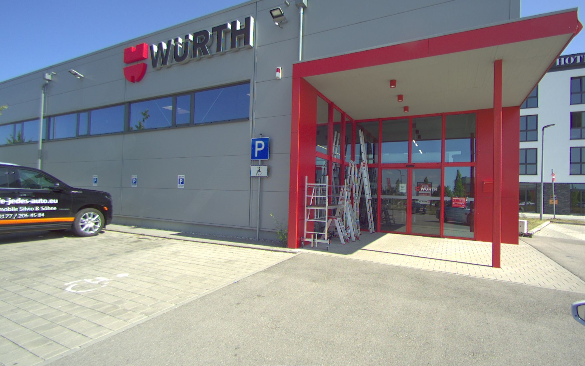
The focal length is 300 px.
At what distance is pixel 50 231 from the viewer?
913cm

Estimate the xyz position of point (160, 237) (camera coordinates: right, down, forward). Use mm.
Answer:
(-3866, 1428, 8606)

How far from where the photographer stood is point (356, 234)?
896 cm

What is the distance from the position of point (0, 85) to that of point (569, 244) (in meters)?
26.3

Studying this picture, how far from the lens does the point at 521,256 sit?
691 centimetres

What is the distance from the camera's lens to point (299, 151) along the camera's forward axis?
24.5 ft

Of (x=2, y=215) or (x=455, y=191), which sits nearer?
(x=2, y=215)

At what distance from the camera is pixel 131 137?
11018 millimetres

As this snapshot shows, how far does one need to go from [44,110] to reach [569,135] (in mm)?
40329

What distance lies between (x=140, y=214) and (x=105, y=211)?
1.50 metres

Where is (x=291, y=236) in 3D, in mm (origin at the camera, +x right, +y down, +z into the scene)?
(-75, 1179, 7205)

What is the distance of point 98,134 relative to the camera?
1200cm

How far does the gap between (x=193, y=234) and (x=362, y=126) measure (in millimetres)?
7920

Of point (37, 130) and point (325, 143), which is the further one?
point (37, 130)

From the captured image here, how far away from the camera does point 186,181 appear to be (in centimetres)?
973

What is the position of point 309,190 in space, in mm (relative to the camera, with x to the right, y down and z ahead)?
(404, 136, 8058)

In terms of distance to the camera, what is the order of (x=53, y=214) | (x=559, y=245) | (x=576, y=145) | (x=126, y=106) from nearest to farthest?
(x=53, y=214) < (x=559, y=245) < (x=126, y=106) < (x=576, y=145)

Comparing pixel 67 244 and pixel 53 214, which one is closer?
pixel 67 244

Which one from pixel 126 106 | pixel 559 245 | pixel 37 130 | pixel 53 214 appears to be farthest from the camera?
pixel 37 130

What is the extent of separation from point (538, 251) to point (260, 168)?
7378mm

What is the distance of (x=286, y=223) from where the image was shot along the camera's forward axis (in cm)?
727

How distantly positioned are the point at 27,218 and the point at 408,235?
10.6 m

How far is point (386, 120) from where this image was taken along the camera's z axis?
11419 mm
